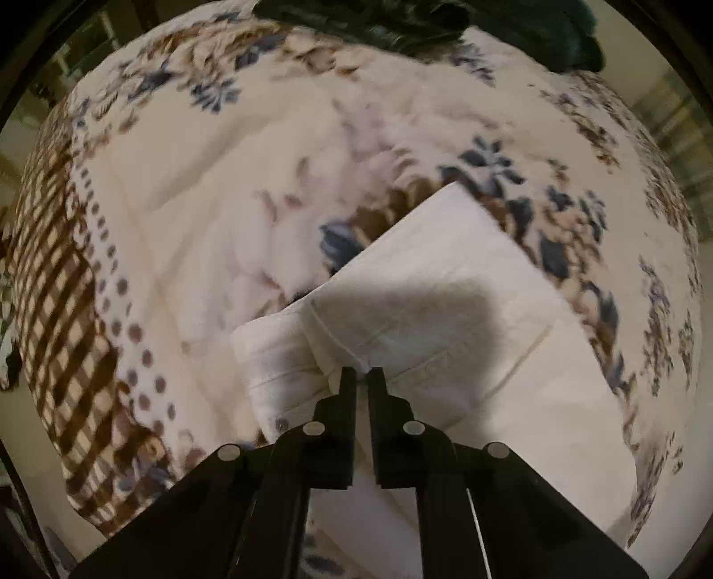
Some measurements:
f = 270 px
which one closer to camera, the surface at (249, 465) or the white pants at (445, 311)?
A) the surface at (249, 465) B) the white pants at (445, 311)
A
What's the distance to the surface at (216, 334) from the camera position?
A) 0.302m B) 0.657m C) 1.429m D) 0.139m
D
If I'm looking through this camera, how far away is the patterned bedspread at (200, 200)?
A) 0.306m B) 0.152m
B
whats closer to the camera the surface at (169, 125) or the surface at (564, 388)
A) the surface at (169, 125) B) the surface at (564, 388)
B
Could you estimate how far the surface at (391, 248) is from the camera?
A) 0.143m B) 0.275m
A
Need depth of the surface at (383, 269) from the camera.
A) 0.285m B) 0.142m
B
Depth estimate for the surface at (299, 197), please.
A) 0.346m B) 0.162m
B
